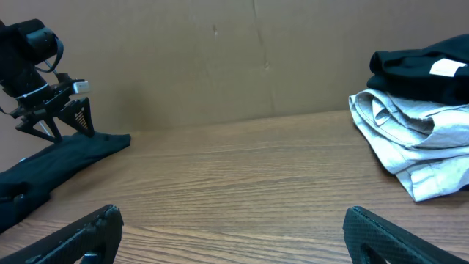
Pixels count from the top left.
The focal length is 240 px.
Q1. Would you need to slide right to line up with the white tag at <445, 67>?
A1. yes

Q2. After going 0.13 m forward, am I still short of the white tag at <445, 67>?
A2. yes

